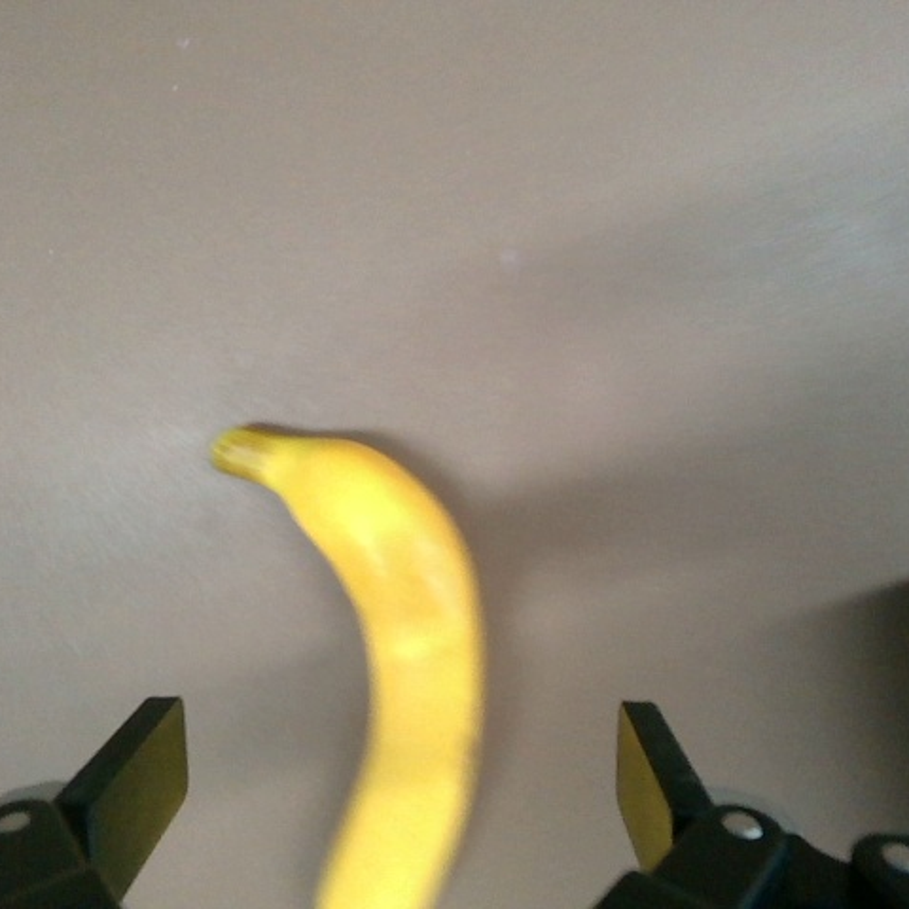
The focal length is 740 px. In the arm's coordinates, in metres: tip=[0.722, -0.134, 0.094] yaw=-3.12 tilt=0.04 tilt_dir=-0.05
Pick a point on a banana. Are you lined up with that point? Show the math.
Banana: pixel (389, 538)
Spot straight below the gripper: (421, 654)
Offset right in the image: about -0.009 m
Offset up in the image: about 0.034 m
Image right, in the arm's axes = (cos(yaw), sin(yaw)) = (cos(-3.12), sin(-3.12)) = (-1.000, -0.022)
Image up, in the arm's axes = (-sin(yaw), cos(yaw)) = (0.022, -1.000)
Move = offset right * image right + offset up * image up = -0.009 * (-1.000, -0.022) + 0.034 * (0.022, -1.000) = (0.010, -0.034) m
Goal = tip + move = (0.722, -0.134) + (0.010, -0.034) = (0.732, -0.168) m
Length of the move = sqrt(0.010^2 + (-0.034)^2) = 0.035 m
Lined up (within 0.02 m)? 0.035 >= 0.02, so no
